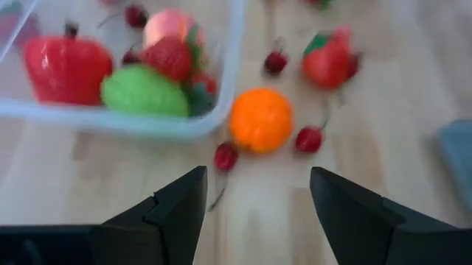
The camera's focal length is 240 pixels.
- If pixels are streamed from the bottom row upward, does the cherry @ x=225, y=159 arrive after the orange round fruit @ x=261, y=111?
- No
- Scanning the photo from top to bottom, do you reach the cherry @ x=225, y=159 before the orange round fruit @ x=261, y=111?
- No
